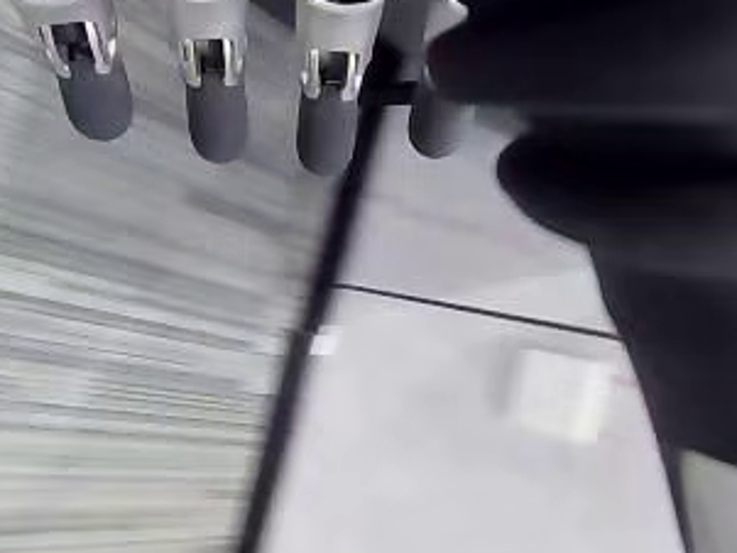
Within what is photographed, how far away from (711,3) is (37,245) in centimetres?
72.6

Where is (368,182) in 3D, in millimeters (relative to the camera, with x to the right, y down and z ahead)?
(-2, -130, 1018)

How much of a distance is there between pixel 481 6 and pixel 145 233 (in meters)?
0.759

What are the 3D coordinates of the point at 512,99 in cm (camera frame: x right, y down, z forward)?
(1.3, -1.7, 6.9)

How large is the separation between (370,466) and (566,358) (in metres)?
0.282

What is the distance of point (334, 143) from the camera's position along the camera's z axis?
0.180 meters

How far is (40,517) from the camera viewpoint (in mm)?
764

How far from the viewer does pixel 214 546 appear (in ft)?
3.201

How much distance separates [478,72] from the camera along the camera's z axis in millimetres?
70

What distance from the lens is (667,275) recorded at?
73 mm

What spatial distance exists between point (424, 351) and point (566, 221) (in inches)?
33.39

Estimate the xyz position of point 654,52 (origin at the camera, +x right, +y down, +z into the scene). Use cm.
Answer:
(2.2, -1.7, 5.7)

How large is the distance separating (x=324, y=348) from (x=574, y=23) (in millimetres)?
962

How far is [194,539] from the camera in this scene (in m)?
0.944

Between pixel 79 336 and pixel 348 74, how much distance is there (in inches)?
26.51

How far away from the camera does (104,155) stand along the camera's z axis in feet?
2.368

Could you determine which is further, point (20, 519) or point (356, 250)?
point (356, 250)

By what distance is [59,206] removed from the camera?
2.290ft

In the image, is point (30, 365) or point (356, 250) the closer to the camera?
point (30, 365)

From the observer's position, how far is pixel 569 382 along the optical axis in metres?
0.811
